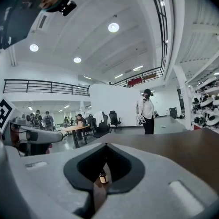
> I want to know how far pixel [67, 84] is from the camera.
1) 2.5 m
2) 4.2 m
2
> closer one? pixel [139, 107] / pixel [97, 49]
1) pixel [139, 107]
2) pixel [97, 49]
1
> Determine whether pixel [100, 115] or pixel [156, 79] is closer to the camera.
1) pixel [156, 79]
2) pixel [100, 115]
2
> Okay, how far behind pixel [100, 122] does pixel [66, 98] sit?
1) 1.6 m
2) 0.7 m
1
